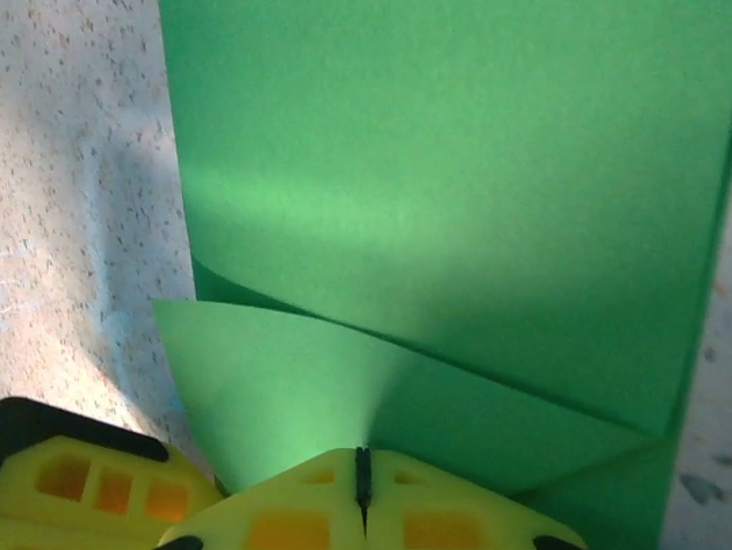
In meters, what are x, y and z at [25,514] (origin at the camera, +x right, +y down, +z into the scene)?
(-0.067, 0.047, 0.101)

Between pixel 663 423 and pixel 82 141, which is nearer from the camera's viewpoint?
pixel 663 423

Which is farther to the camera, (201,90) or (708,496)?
(201,90)

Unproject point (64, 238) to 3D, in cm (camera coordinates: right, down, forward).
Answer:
(-10.5, -1.3, 18.2)

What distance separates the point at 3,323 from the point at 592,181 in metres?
0.30

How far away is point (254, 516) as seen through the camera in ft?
0.23

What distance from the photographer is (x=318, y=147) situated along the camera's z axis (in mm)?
89

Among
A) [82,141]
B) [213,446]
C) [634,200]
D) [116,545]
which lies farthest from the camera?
[82,141]

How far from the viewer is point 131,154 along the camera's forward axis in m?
0.14

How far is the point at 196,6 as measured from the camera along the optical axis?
0.337 ft

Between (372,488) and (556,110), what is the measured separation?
5.5 centimetres

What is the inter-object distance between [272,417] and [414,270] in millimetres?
51

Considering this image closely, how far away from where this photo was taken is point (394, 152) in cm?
7.9

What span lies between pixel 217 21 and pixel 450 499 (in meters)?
0.09

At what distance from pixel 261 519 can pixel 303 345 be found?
36mm

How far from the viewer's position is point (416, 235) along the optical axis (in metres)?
0.08

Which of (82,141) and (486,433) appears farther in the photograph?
(82,141)

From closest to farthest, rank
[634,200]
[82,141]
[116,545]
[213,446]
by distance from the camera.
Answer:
[634,200] < [116,545] < [213,446] < [82,141]

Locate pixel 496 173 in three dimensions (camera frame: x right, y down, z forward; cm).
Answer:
(1.7, -1.3, 6.8)

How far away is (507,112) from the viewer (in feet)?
0.22

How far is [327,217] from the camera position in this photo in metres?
0.09

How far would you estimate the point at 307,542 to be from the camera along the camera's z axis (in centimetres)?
7.1

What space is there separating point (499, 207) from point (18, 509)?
106mm
